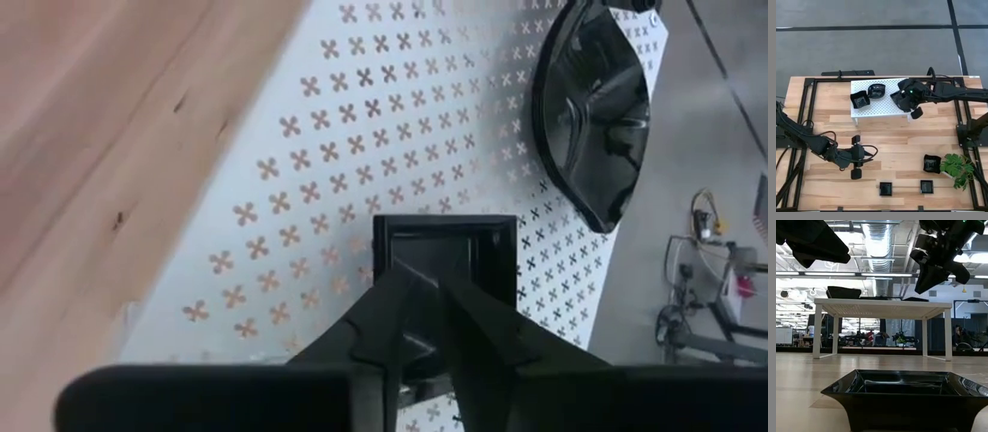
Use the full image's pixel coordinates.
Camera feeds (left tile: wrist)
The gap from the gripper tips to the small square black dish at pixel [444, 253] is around 1 inch.
